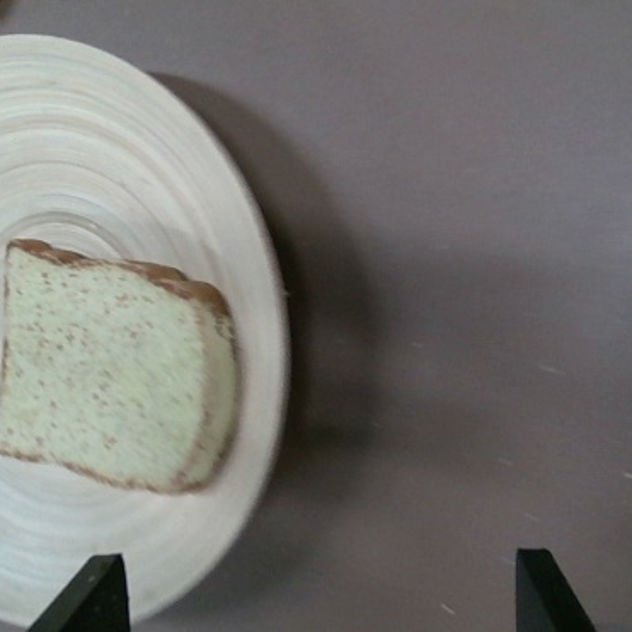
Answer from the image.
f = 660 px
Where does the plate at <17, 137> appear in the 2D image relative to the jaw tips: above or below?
Above.
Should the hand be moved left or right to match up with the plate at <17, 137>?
Left.
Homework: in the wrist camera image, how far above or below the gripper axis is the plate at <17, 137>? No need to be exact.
Up: 14 cm.
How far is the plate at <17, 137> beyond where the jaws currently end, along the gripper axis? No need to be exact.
20 cm.
